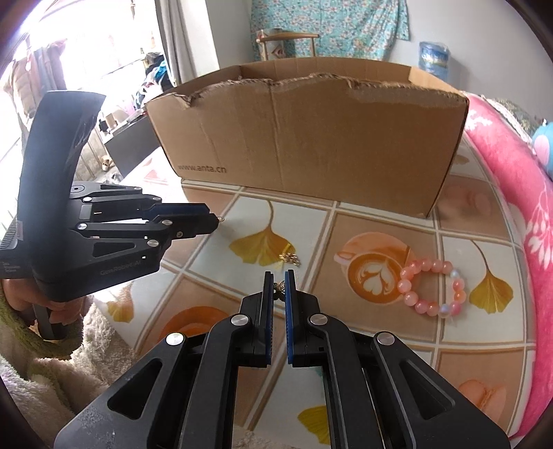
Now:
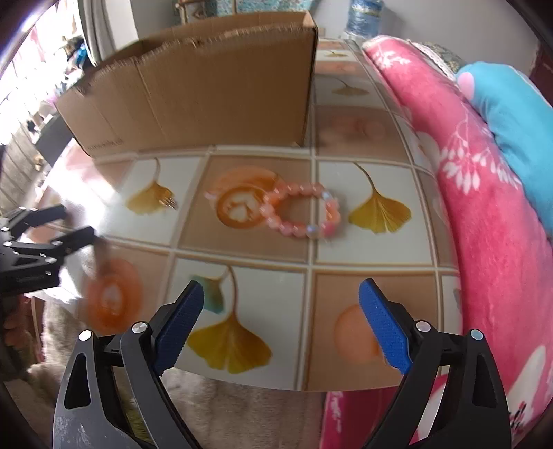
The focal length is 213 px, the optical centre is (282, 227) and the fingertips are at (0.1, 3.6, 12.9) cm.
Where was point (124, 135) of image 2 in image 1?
[230, 165]
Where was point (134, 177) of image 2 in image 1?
[239, 215]
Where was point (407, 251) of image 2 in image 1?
[507, 329]
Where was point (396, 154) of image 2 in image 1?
[501, 232]
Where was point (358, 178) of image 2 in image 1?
[475, 256]
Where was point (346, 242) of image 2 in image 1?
[466, 321]
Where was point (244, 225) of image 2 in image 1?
[378, 298]
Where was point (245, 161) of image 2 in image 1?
[373, 225]
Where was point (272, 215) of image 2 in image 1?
[410, 292]
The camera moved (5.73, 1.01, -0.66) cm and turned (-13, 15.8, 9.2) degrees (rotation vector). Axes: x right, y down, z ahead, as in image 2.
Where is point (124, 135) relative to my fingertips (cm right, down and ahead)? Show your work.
Match in image 1: (230, 165)
Lens distortion: too large to triangulate
Depth by eye ≈ 16.6 cm
Right of the camera ≈ -17.0 cm
Down from the camera ≈ -9.8 cm
From the fingertips = (right, down, depth) − fingertips = (-17.0, -9.8, 16.6) − (0.1, 3.6, 12.9) = (-17.1, -13.4, 3.7) cm
Between the fingers? no
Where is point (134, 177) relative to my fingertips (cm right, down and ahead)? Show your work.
Match in image 1: (239, 215)
Lens distortion: too large to triangulate
Depth by eye ≈ 17.2 cm
Right of the camera ≈ -14.9 cm
Down from the camera ≈ -5.1 cm
From the fingertips = (right, down, depth) − fingertips = (-14.9, -5.1, 17.2) − (0.1, 3.6, 12.9) = (-15.0, -8.7, 4.3) cm
Between the fingers? no
